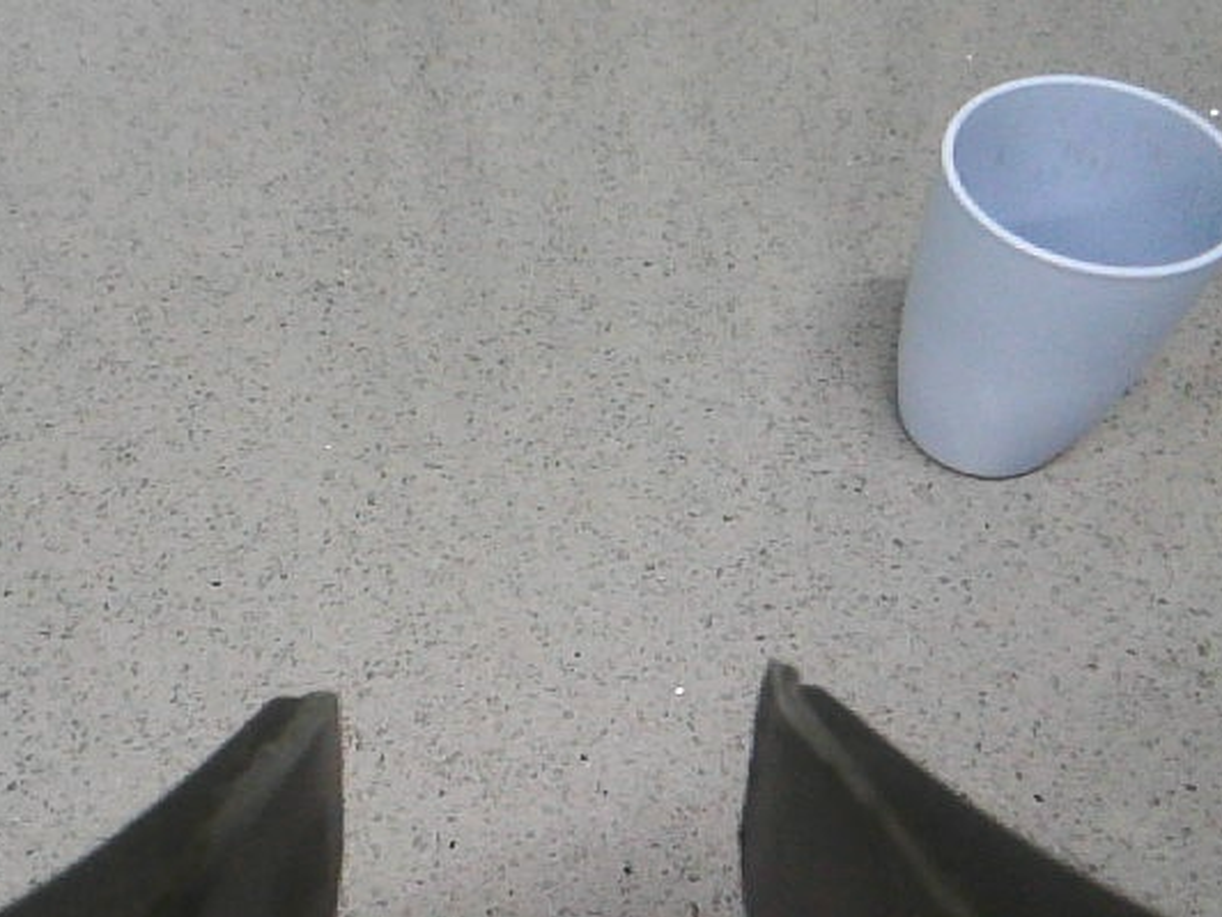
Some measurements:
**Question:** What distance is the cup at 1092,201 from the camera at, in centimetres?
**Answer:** Roughly 34 cm.

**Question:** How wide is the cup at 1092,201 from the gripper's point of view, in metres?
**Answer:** Roughly 0.07 m.

